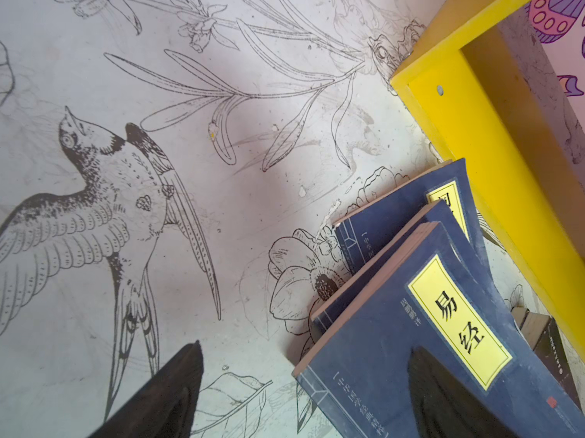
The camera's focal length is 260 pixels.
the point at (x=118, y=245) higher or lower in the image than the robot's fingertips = Higher.
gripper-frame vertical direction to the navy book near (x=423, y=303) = Down.
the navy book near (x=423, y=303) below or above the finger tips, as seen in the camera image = Above.
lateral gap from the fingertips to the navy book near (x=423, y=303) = Right by 8.2 cm.
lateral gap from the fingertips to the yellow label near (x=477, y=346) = Right by 12.5 cm.
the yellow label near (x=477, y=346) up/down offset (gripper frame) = Down by 7.4 cm.
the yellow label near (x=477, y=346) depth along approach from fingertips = 6.2 cm.
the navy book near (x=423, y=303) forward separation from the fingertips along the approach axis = 6.9 cm.
